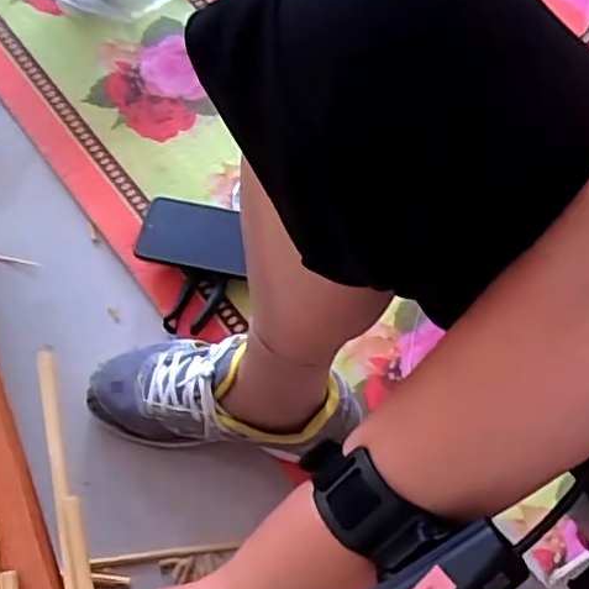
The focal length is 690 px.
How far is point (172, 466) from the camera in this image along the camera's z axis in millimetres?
672

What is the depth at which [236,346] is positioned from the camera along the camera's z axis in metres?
0.58

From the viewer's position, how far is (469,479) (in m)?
0.30

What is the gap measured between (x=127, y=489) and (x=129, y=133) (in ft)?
1.25

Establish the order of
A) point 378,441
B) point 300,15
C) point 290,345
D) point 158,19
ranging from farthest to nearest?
point 158,19 → point 290,345 → point 378,441 → point 300,15

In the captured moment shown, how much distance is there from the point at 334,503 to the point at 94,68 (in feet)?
2.14

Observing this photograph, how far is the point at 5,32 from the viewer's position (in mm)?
810

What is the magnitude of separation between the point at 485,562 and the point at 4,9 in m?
0.81

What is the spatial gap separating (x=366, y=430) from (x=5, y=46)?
2.315ft

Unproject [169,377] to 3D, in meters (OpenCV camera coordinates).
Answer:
(-0.111, 0.074, 0.612)

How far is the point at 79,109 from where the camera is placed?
78.5 centimetres

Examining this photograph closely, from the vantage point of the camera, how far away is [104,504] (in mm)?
645

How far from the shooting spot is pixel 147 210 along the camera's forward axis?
737 millimetres

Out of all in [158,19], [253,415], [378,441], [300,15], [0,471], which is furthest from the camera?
[158,19]

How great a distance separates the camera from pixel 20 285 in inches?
27.80

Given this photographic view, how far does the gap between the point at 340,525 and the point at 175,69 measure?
0.64 meters

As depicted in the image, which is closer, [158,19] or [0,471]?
[0,471]

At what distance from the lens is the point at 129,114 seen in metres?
0.78

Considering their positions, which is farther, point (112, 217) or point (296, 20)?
point (112, 217)

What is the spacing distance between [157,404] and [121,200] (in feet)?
0.81

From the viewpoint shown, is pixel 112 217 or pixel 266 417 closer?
pixel 266 417

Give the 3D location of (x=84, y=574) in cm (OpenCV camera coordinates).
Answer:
(-12.1, 16.2, 39.9)

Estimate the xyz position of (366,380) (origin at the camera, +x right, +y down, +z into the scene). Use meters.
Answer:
(0.071, 0.086, 0.685)
